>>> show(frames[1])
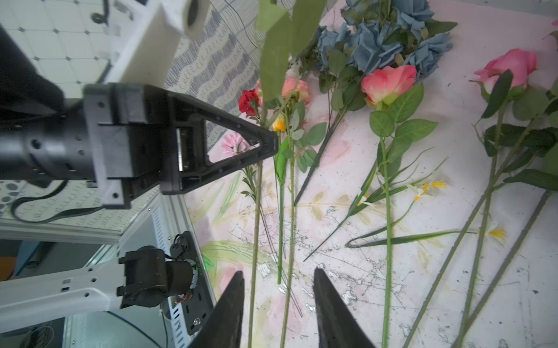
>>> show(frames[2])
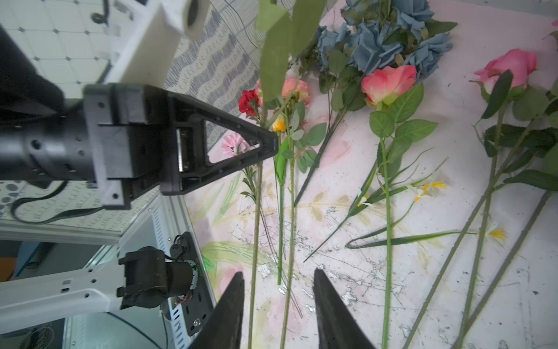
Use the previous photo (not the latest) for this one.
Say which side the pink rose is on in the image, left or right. right
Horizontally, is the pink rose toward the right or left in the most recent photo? right
